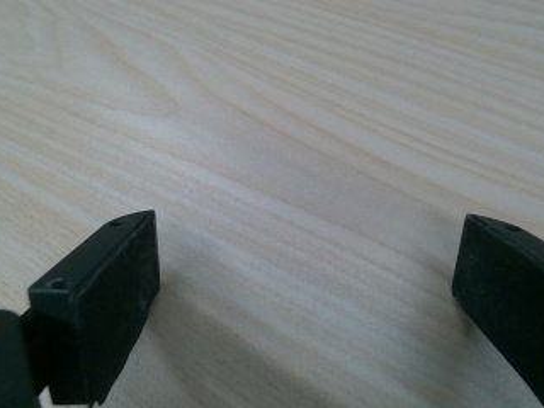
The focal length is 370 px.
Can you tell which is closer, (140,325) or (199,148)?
(140,325)

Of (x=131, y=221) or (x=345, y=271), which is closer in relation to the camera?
(x=131, y=221)

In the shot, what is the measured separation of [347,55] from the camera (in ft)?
0.488

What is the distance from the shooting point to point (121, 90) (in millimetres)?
138

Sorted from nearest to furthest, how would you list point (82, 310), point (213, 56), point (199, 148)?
point (82, 310)
point (199, 148)
point (213, 56)

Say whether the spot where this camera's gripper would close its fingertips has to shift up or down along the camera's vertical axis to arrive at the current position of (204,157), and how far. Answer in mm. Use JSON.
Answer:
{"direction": "up", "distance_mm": 22}

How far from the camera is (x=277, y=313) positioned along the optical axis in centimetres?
10.0

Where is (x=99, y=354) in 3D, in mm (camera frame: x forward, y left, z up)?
(63, 30, -26)

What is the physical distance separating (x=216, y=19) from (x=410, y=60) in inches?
3.27

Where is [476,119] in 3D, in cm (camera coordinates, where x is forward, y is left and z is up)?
(13.3, -7.4, 3.0)

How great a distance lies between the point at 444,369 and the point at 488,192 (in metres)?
0.058

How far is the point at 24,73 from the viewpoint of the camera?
5.58 inches

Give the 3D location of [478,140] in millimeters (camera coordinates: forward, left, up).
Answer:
(129, -72, 22)

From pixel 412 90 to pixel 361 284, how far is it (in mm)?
80

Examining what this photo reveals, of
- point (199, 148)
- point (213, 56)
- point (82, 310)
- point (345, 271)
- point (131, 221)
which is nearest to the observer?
point (82, 310)

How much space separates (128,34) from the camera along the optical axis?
15.3 centimetres

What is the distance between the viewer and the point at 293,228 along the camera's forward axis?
112 millimetres

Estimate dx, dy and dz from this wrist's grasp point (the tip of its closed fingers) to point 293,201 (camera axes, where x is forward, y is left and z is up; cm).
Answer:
(0.4, 0.1, 0.7)

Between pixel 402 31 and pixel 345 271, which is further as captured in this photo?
pixel 402 31

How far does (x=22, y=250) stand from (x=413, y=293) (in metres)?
0.113

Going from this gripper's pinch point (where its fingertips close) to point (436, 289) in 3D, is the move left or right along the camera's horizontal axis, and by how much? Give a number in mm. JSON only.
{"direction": "right", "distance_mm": 38}

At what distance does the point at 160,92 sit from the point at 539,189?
0.135 m

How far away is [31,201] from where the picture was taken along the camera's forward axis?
115mm

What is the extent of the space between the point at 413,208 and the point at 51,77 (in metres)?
0.141

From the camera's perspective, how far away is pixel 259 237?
0.110 meters

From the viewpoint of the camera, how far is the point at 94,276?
61mm

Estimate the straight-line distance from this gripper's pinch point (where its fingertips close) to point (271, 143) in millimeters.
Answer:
32
